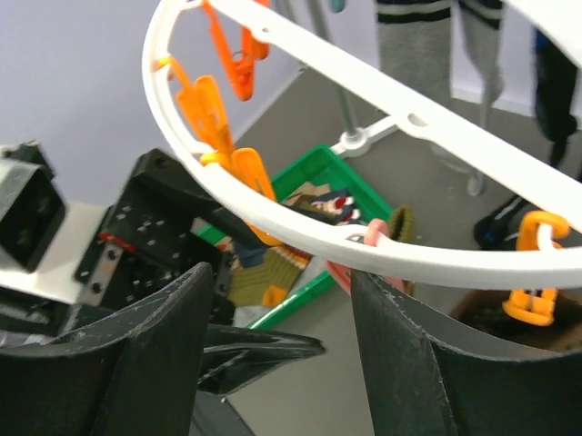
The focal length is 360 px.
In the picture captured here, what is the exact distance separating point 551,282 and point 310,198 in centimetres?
58.3

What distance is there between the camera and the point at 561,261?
0.119 metres

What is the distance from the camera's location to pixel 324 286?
58.2 centimetres

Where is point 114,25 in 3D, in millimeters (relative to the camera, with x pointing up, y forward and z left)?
(370, 667, 335)

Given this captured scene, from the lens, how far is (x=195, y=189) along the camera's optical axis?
22.3 centimetres

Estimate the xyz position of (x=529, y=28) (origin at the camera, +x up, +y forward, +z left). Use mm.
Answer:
(304, 556, -377)

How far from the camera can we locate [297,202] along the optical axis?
2.317 ft

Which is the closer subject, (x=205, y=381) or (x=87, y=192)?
(x=205, y=381)

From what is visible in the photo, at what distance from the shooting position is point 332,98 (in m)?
0.846

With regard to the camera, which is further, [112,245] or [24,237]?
[112,245]

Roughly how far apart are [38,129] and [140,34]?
269 millimetres

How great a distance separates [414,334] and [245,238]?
0.605 ft

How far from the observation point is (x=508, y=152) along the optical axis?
132 millimetres

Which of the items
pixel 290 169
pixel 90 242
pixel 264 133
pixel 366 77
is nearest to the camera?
pixel 366 77

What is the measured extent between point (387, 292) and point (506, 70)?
0.698 metres

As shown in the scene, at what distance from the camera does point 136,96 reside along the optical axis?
2.484ft

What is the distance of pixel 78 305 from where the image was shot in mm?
165

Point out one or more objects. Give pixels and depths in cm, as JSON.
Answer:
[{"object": "pink clip", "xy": [375, 232], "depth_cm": 13.6}]
